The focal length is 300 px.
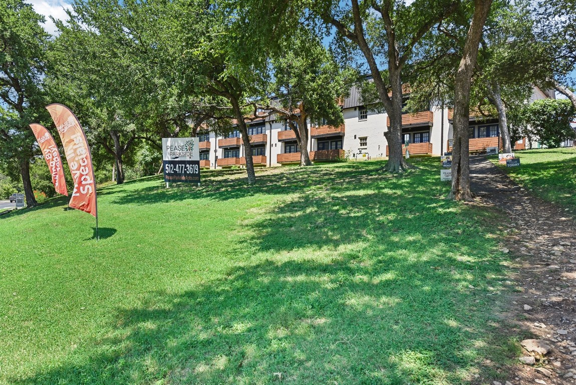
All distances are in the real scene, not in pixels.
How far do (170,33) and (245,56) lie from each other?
6018 millimetres

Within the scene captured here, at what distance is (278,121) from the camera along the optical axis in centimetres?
2852

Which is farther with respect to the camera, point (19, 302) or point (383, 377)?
point (19, 302)

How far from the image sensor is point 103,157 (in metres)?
34.3

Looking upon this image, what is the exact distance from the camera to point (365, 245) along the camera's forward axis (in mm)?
5535

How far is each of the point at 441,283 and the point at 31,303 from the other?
563 cm

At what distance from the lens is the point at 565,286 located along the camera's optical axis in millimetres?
3609

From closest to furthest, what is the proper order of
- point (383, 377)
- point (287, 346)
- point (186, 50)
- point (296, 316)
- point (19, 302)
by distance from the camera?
point (383, 377) < point (287, 346) < point (296, 316) < point (19, 302) < point (186, 50)

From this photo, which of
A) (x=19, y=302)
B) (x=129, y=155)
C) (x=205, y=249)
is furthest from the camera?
(x=129, y=155)

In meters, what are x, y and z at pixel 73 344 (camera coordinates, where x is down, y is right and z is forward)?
(1.63, -2.30, 3.17)

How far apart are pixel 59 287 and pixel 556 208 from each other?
10.1m

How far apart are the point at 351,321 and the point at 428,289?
1237mm

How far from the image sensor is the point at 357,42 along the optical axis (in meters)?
13.1

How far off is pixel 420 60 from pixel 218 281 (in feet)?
59.1

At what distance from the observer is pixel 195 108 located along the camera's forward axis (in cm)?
1903

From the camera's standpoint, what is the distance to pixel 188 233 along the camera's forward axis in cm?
757

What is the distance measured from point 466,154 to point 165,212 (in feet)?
31.5

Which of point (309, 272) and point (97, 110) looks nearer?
point (309, 272)

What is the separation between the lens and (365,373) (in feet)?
8.19

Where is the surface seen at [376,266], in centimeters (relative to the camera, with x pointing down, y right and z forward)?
(115, 138, 461)

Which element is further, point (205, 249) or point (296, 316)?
point (205, 249)

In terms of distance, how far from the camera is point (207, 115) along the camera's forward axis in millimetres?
20406

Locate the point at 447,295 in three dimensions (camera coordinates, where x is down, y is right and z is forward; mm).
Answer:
(1255, 1945, 3609)
